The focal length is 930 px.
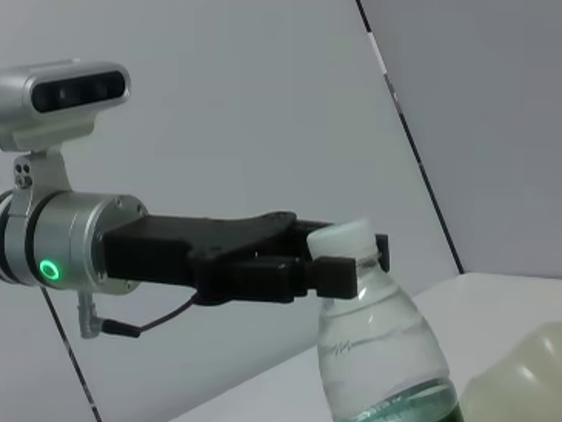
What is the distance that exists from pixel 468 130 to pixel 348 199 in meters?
0.15

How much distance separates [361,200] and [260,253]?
1.757ft

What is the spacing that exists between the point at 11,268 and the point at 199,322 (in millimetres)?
418

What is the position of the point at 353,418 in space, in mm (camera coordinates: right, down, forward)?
(33, 96, 439)

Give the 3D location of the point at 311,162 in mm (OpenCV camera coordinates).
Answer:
(32, -51, 976)

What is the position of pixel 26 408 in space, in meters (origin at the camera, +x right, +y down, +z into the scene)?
(-0.242, 0.189, 0.889)

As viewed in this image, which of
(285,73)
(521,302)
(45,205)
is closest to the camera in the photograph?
(45,205)

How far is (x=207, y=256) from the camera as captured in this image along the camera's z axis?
0.46 m

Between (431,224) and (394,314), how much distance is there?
1.914ft

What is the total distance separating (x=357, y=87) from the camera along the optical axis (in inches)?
39.08

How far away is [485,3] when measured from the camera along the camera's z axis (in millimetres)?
813

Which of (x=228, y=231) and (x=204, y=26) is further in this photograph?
(x=204, y=26)

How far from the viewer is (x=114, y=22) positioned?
907 millimetres

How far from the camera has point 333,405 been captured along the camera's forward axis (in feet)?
1.47

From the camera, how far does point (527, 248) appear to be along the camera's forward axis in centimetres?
90.6

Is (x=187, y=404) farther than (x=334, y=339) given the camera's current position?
Yes

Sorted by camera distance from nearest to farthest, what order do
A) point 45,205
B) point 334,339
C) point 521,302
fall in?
point 334,339
point 45,205
point 521,302

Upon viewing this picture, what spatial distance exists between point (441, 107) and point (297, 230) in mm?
501

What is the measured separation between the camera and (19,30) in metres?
0.88

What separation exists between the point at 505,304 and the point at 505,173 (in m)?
0.12

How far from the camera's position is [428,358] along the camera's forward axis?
447mm

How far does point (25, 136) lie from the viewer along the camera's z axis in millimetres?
512
